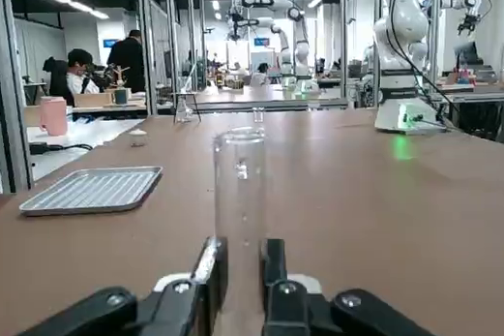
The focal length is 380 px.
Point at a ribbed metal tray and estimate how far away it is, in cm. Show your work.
Location: (100, 189)
Endpoints: (38, 193), (153, 187)
Size in the image = √((153 − 38)² + (193 − 187)²) = 115 px
True size ≈ 21.1 cm
Depth = focal length × true size / size in the image = 380 × 21.1 / 115 = 69.7 cm
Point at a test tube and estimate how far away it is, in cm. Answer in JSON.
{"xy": [239, 147], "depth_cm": 13.8}
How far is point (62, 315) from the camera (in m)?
0.097
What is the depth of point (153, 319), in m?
0.092
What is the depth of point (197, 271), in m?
0.123
